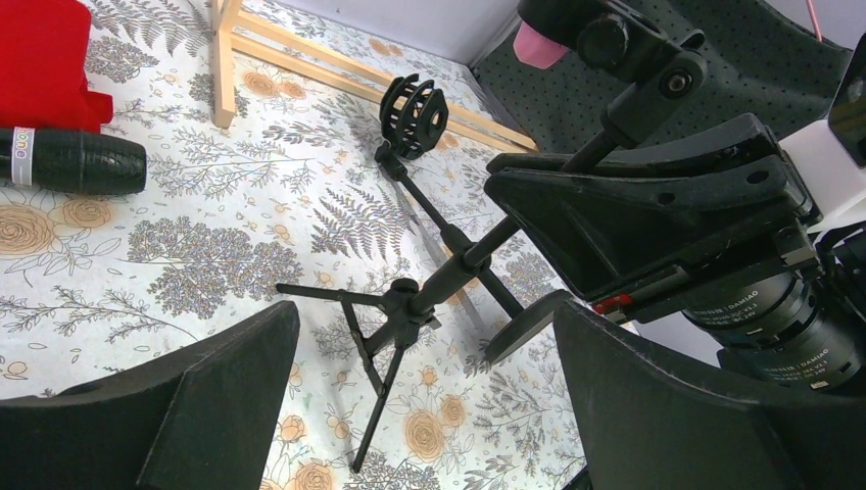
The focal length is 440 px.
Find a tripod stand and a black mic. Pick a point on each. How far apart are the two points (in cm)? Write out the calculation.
Tripod stand: at (413, 112), depth ≈ 51.7 cm
Black mic: at (80, 162), depth ≈ 28.6 cm
Gap in the image plane ≈ 23.2 cm
Depth gap = 51.7 - 28.6 = 23.1 cm
Straight-line distance = √(gap in the image plane² + depth gap²) = √(23.2² + 23.1²) = 32.7 cm
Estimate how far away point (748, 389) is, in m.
0.071
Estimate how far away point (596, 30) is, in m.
0.162
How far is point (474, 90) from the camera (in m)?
0.869
